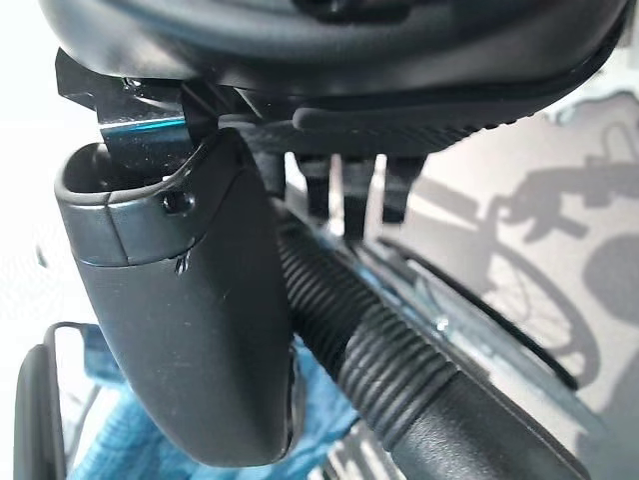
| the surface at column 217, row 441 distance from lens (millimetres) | 73 |
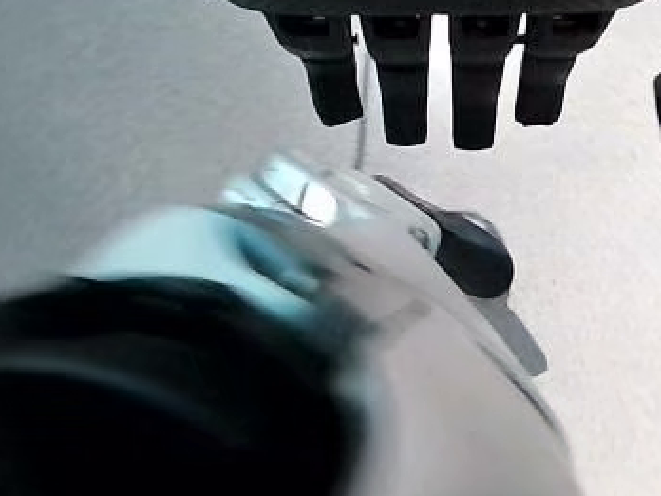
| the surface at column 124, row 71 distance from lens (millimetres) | 608 |
